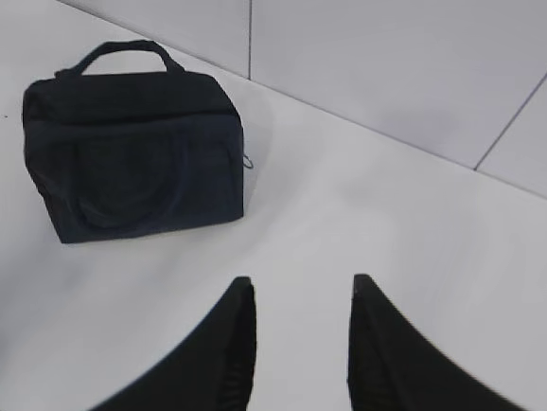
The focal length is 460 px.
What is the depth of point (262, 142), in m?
0.739
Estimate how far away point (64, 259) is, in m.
0.597
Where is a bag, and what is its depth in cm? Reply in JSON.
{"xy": [135, 155], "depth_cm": 50.2}
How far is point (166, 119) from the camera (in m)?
0.508
